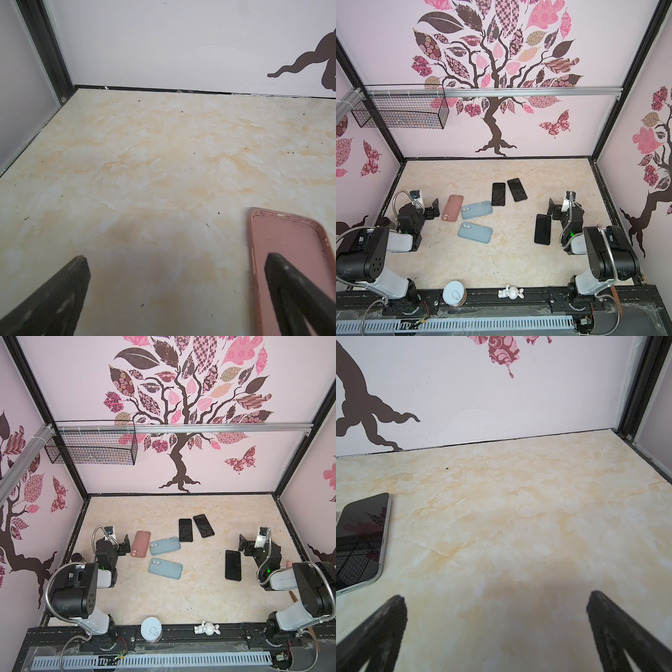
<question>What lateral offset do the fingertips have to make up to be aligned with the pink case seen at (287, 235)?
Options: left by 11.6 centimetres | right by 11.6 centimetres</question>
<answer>right by 11.6 centimetres</answer>
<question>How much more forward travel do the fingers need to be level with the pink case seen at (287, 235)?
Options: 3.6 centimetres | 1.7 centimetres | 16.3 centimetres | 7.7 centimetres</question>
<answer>7.7 centimetres</answer>
